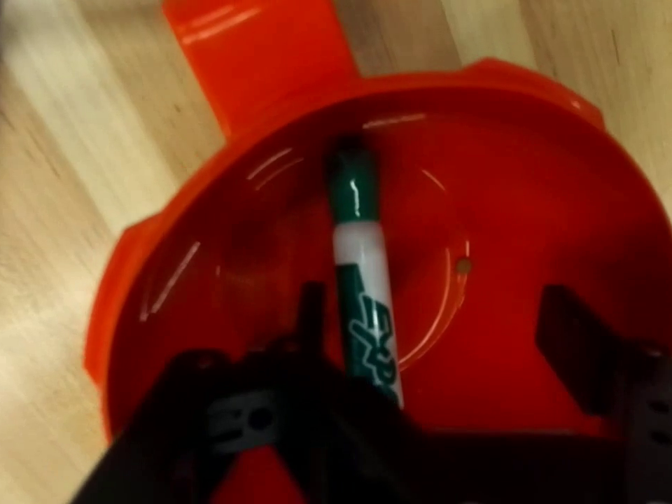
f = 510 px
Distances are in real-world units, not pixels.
1. distance from the spot at pixel <26, 104> to the spot at pixel <341, 157>?
9.8 centimetres.
2. distance from the spot at pixel <306, 236> to the spot at pixel <540, 275>?
8.1 centimetres.
3. distance from the spot at pixel <36, 257> to the spot at pixel <468, 212>?
14.8 centimetres.
4. Please identify which of the spot at pixel <341, 157> and the spot at pixel <468, 212> is nearest the camera.
The spot at pixel <341, 157>.
5. what is distance of the spot at pixel <26, 104> to the camera
15.9 centimetres.
6. What is the distance between the camera and the spot at pixel <540, 275>?
17.4 centimetres.
